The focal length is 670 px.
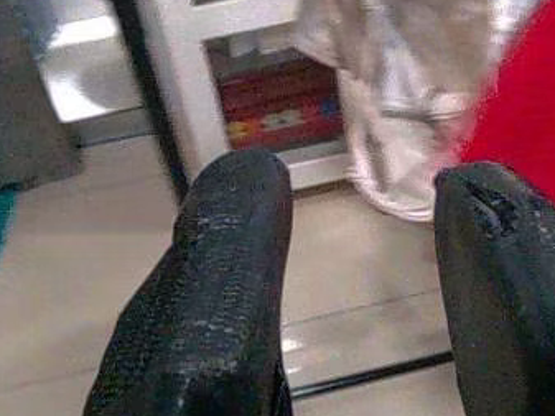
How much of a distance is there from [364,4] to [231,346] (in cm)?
57.6

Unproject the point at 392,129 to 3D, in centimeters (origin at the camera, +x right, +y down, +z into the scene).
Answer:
(10.3, -7.0, 59.7)

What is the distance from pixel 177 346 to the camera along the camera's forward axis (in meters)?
0.06

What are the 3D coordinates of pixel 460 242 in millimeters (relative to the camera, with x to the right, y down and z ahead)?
(23, 4, 84)

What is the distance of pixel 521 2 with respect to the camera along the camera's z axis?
1.519 ft

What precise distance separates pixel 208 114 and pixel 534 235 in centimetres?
121.3

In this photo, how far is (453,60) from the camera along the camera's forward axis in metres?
0.54

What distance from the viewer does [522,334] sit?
0.07 meters

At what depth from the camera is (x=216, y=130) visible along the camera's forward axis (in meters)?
1.29

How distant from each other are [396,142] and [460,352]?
0.52m

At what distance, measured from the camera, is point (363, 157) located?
600 millimetres

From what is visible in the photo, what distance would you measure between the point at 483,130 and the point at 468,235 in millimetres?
295

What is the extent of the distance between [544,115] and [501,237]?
0.31m

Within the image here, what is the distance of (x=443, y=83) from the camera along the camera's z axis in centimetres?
55.5

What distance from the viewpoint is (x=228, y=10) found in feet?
3.74

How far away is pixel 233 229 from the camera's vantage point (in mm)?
75

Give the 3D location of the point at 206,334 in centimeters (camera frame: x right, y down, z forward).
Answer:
(-0.6, 1.1, 6.3)
